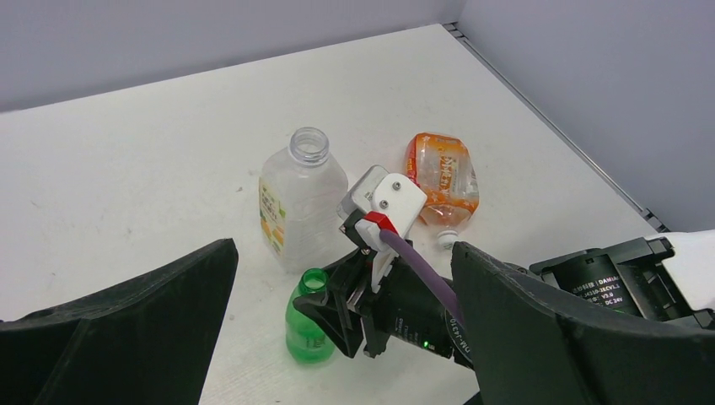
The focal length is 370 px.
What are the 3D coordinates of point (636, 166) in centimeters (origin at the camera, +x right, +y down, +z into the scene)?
(57.6, -8.3, 74.0)

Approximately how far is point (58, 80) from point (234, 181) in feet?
1.07

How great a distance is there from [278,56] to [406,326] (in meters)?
0.66

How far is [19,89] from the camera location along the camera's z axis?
55.5cm

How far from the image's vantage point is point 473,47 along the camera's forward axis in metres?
0.95

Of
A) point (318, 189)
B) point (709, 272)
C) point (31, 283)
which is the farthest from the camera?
point (31, 283)

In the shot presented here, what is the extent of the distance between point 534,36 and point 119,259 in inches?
36.35

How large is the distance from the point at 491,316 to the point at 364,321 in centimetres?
17.4

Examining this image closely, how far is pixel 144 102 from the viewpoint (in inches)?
24.54

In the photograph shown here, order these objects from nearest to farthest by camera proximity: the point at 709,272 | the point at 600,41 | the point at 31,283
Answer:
the point at 709,272
the point at 31,283
the point at 600,41

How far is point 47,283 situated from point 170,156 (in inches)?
9.23

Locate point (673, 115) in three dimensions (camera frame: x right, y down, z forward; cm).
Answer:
(58.2, -16.8, 65.9)

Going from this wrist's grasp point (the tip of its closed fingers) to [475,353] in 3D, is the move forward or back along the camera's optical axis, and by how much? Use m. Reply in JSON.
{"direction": "back", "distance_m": 0.031}

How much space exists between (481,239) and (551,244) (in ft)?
0.43

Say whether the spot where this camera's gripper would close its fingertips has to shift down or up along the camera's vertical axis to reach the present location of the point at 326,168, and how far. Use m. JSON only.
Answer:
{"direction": "up", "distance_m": 0.056}

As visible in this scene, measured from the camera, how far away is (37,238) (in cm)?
47.2

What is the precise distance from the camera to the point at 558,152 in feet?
2.47

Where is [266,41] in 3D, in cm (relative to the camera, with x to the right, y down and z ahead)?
(-17.7, -32.8, 72.1)

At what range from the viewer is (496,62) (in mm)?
934

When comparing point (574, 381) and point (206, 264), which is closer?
point (574, 381)

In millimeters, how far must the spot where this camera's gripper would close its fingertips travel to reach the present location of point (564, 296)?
83

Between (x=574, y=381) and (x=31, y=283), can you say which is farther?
(x=31, y=283)

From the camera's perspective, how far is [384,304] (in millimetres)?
273

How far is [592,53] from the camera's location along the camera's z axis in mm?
738

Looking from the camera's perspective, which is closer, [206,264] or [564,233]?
[206,264]

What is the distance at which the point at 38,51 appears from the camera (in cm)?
52.8

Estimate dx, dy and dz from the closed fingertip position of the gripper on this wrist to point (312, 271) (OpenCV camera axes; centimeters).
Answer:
(-3.8, 4.7, 21.5)
